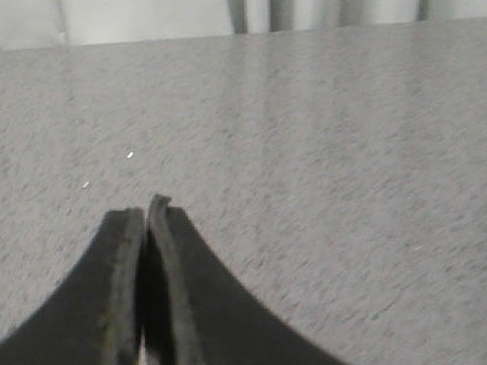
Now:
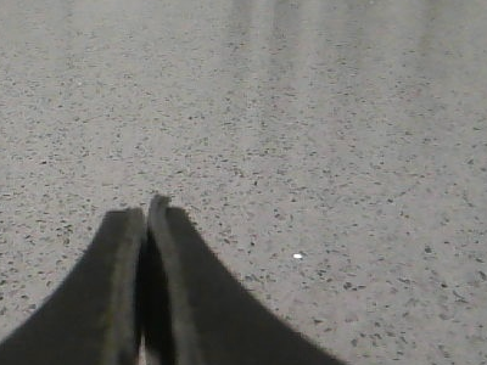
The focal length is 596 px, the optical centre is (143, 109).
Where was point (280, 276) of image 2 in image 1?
out of view
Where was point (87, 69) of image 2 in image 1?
[90, 166]
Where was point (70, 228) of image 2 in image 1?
hidden
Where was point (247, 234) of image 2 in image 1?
hidden
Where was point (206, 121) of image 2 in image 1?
[203, 225]
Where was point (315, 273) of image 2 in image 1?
out of view
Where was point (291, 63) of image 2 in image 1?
[280, 153]
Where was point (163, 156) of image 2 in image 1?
hidden
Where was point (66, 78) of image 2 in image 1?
[71, 177]
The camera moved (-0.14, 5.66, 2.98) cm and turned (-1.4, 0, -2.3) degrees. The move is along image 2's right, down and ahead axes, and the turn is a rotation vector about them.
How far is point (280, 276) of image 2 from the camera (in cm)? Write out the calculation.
In image 1: out of view, so can't triangulate
Depth by eye ≈ 22.0 cm
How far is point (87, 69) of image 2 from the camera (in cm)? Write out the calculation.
In image 1: (90, 166)
Lens distortion: small
With the camera's turn undone = (90, 166) rotated by (1.4, 0, 2.3) degrees = (88, 149)
Disparity in y = 149 − 69 = 80 px
Pixels from centre = 149 − 109 = 40 px
Depth = (focal length × move down − pixels from centre × move ahead) / disparity = (596 × 5.66 − 40 × 2.98) / 80 = (3373.36 − 119.2) / 80 = 3254.16 / 80 = 40.7 cm
